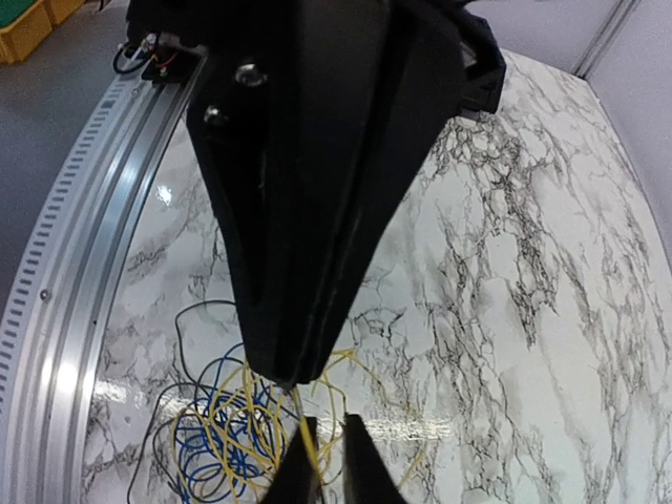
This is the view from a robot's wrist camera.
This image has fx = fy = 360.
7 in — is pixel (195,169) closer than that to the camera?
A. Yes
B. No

B

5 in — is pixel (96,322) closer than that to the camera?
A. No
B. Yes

A

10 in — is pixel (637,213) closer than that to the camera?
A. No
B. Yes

A

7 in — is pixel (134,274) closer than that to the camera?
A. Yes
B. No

B

